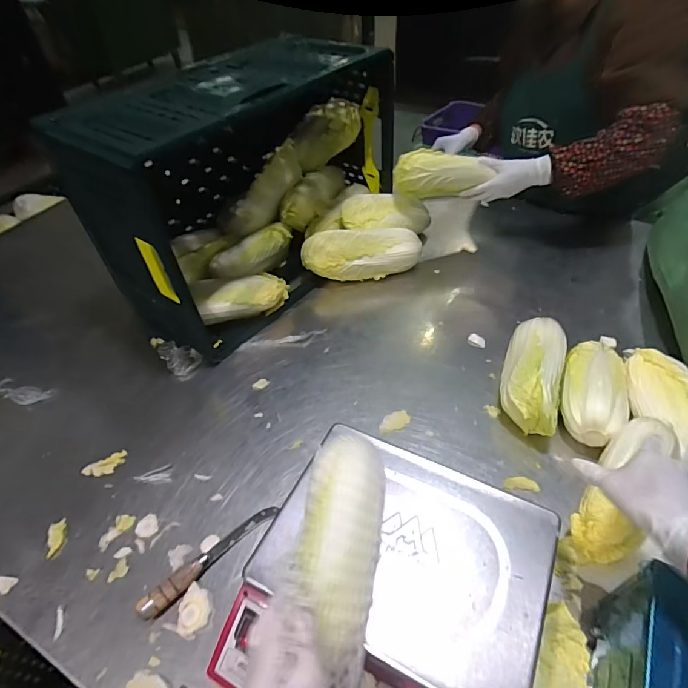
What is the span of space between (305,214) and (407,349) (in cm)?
40.9

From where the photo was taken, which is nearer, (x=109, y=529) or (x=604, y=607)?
(x=604, y=607)

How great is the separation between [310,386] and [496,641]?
455 mm

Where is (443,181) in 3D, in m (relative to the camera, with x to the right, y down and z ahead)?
(0.220, -0.359, 0.969)

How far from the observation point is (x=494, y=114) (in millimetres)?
1191

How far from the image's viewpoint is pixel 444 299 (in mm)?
917

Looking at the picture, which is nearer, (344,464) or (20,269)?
(344,464)

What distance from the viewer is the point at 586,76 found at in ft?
2.940

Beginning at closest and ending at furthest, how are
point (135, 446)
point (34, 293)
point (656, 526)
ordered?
point (656, 526) < point (135, 446) < point (34, 293)

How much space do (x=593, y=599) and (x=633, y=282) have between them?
25.91 inches

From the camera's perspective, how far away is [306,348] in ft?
2.772

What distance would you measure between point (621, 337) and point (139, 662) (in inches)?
35.76

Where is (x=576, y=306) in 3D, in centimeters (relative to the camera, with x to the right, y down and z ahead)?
(47.6, -7.7, 89.3)

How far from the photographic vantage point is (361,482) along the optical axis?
1.398 ft

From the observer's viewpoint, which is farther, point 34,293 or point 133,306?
point 34,293

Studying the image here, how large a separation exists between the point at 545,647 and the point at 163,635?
44.9cm

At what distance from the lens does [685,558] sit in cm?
34.6

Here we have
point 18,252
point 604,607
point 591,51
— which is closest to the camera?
point 604,607

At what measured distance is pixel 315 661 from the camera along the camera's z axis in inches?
13.35

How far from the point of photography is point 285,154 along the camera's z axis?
3.136ft

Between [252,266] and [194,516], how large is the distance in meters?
0.516

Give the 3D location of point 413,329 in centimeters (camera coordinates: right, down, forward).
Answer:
(13.9, -2.9, 86.6)

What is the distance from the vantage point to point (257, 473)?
0.669 metres
